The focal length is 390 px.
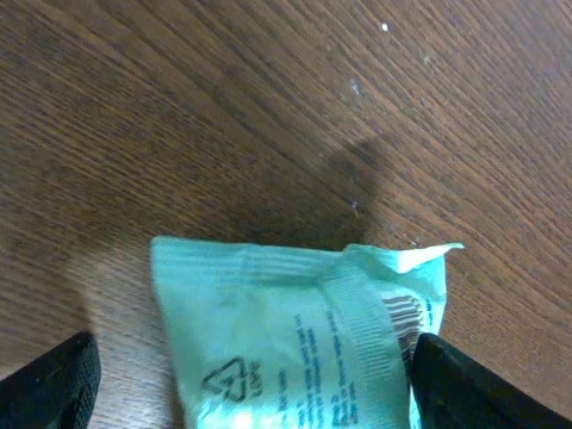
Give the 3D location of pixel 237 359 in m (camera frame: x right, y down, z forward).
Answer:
(-0.011, 0.032, 0.085)

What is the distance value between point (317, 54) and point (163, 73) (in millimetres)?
46

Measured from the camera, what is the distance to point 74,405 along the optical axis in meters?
0.079

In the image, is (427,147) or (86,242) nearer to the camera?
(86,242)

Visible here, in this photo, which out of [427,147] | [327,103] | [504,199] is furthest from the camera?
[504,199]

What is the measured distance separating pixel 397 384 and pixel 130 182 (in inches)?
3.19

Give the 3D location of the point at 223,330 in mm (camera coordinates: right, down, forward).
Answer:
(-15, 27, 90)

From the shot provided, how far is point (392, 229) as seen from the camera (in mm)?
137

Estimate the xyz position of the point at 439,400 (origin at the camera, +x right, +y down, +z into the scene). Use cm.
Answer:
(3.2, 3.9, 8.3)

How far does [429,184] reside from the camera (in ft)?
0.463

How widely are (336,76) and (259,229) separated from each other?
0.052 metres

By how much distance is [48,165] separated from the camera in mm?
87

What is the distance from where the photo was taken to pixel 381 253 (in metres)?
0.122

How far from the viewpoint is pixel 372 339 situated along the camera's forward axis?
94mm

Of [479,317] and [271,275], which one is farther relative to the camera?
[479,317]

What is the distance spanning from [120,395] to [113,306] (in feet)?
0.084

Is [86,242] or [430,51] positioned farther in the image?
[430,51]

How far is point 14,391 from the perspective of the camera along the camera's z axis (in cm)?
6.2

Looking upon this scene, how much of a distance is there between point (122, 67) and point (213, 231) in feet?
0.159

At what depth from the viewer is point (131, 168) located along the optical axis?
9.5 cm

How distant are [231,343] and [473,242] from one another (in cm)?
11.0

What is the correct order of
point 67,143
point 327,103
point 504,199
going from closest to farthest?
point 67,143 < point 327,103 < point 504,199

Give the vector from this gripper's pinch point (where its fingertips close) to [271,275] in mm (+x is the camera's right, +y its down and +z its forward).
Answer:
(5, -18, 11)

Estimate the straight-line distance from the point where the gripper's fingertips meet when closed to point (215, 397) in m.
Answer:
0.015

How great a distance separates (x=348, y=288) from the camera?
103 mm

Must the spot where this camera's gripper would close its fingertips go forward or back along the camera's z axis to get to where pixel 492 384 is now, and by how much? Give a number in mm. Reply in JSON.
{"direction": "back", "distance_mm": 23}

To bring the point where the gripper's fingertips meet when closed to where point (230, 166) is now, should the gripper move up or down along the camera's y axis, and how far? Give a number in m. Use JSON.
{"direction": "up", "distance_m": 0.048}
